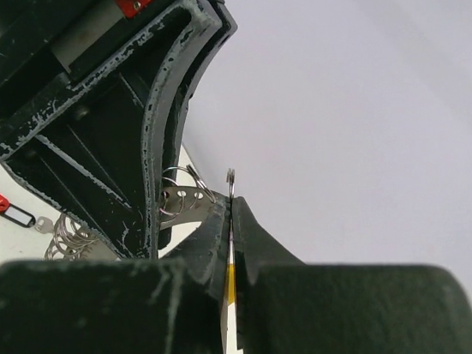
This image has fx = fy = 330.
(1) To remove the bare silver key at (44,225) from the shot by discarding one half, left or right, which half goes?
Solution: left
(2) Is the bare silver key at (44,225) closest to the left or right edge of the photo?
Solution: left
